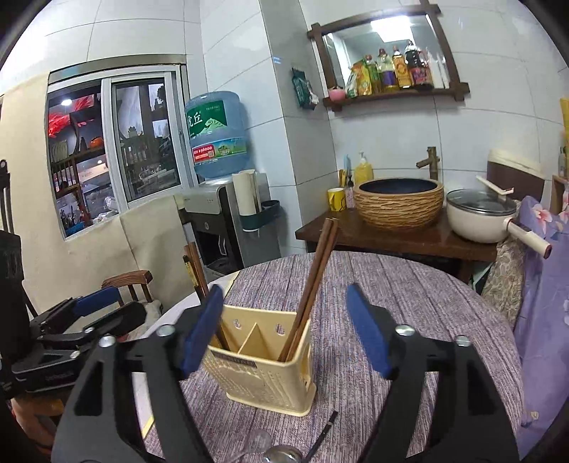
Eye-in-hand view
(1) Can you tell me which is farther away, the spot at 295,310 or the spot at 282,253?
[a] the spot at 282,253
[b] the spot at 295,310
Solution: a
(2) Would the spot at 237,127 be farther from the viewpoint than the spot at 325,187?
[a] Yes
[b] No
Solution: b
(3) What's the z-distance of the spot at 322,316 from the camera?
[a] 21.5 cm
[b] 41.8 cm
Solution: b
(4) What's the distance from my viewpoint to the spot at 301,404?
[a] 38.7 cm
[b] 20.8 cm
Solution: b
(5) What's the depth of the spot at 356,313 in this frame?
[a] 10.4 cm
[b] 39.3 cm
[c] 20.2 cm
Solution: a
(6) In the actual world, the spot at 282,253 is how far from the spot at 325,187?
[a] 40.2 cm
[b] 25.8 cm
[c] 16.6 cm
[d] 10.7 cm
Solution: a
